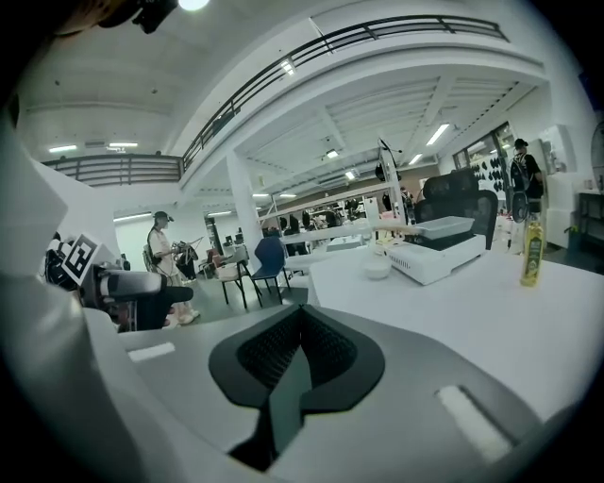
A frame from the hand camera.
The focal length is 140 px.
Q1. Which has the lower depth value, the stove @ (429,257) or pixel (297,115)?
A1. The stove @ (429,257).

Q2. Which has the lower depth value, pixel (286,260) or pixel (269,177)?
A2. Pixel (286,260).

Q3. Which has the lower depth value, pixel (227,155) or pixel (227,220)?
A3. Pixel (227,155).

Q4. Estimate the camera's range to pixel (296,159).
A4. Roughly 3.55 metres.

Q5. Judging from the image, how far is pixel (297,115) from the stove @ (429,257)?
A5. Roughly 2.12 metres.

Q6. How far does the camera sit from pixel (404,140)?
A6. Roughly 2.97 metres.

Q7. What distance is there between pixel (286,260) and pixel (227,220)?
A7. Roughly 3.49 metres.

